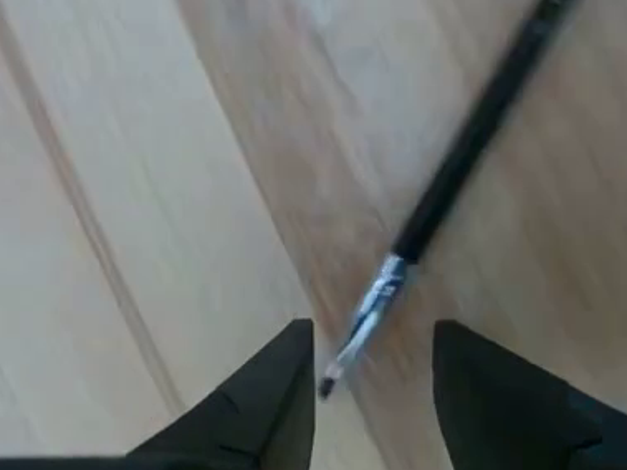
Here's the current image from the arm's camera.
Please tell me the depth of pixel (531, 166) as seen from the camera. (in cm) Pixel (531, 166) appears at a camera distance of 8.8 centimeters.
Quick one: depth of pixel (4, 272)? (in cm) The z-distance from the camera to pixel (4, 272) is 13.2 centimeters.
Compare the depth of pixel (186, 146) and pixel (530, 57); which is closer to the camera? When pixel (186, 146) and pixel (530, 57) are compared by distance to the camera, the closer is pixel (530, 57).
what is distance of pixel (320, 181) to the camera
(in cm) The range from the camera to pixel (320, 181) is 10.0 centimeters.
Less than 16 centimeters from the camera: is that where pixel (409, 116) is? yes
